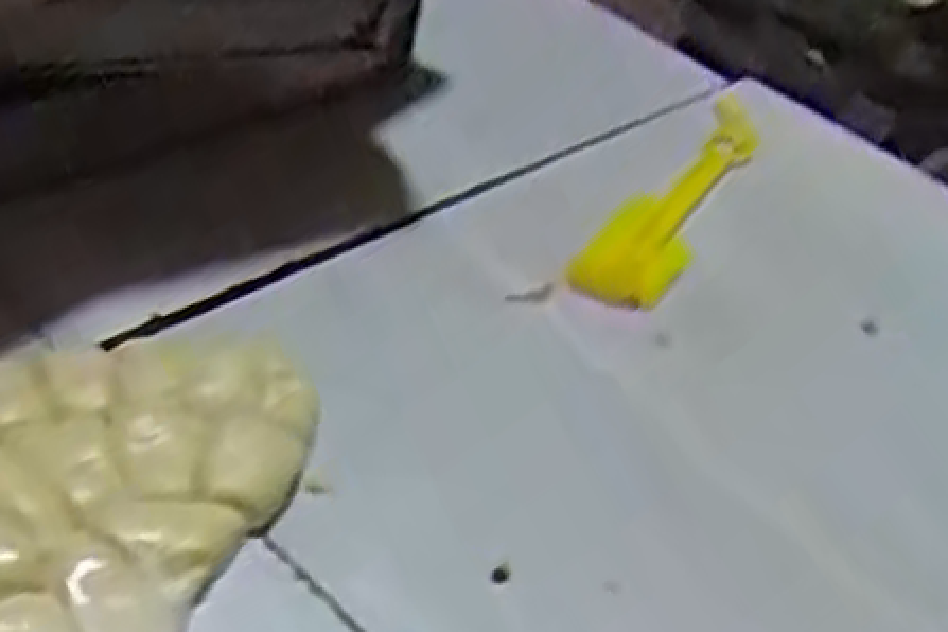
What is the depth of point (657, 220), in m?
0.775
